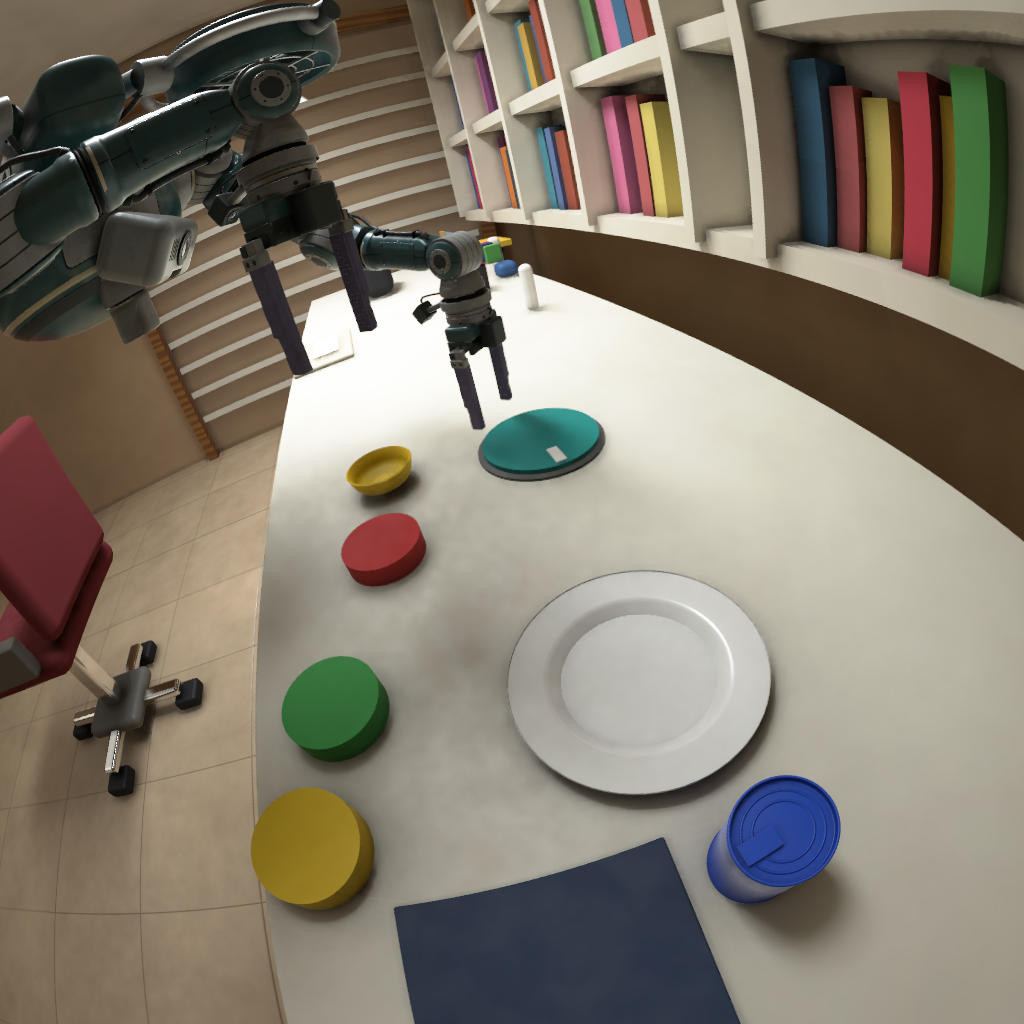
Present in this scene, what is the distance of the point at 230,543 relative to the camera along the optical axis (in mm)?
2086

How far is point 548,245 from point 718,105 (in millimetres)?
2253

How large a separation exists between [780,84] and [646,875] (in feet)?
3.38

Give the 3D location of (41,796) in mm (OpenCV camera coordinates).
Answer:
(-1777, 1075, 1069)

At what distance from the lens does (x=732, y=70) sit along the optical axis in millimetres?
650

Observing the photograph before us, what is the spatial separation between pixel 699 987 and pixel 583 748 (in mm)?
200

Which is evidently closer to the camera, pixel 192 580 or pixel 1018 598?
pixel 1018 598

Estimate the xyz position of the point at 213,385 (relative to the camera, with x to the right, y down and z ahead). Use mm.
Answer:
(-1872, -793, 2698)

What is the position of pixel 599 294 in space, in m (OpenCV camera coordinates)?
(0.460, -1.143, 2.444)

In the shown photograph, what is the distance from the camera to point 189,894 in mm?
855

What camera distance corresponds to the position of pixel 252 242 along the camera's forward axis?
0.30 metres

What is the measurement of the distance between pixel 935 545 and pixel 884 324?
88.9 cm

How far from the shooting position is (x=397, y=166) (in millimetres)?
2371

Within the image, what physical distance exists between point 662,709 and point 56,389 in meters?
3.79

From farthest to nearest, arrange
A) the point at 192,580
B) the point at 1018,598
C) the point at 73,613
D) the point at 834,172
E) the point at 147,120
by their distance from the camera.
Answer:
1. the point at 192,580
2. the point at 73,613
3. the point at 834,172
4. the point at 1018,598
5. the point at 147,120

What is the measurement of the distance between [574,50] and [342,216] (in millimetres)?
1141

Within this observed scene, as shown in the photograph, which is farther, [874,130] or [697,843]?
[874,130]

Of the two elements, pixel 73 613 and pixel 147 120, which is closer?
pixel 147 120

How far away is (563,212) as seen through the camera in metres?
1.42

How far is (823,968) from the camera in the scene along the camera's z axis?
0.589 ft

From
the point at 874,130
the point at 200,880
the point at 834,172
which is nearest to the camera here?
the point at 874,130

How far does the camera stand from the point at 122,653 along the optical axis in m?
1.62

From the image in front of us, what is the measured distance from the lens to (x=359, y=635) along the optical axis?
0.50 m
